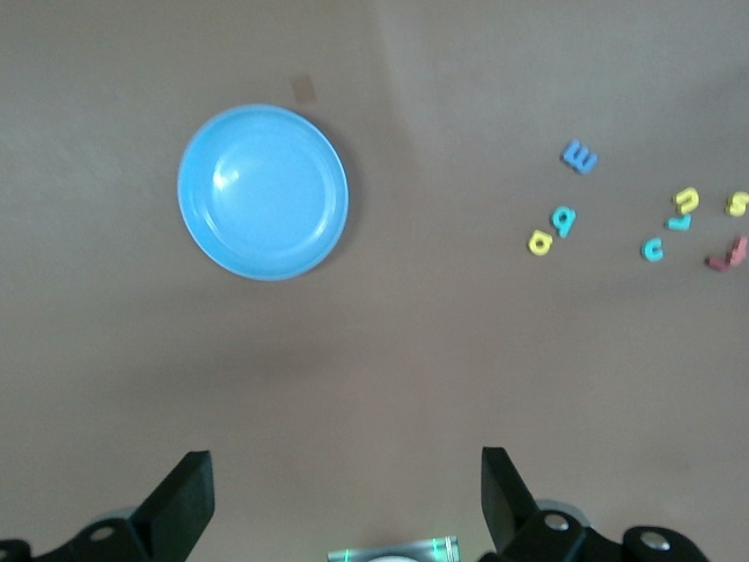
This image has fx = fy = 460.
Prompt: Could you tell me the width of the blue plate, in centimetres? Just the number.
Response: 19.7

